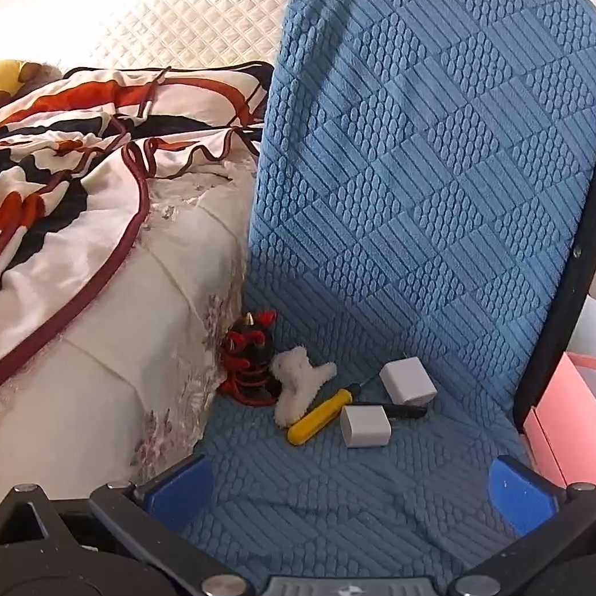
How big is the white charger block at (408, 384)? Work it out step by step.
True size ≈ 6.0 cm
Endpoints: (395, 361), (420, 405)
Size in the image = √((420 − 395)² + (405 − 361)²) = 51 px
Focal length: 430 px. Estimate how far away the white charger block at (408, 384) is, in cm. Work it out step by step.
Distance = focal length × true size ÷ size in the image = 430 × 6.0 ÷ 51 = 50.6 cm
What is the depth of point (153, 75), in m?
0.83
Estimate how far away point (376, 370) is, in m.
0.53
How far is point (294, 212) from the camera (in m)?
0.44
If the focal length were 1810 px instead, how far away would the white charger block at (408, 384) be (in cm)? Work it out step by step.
Distance = focal length × true size ÷ size in the image = 1810 × 6.0 ÷ 51 = 212.9 cm
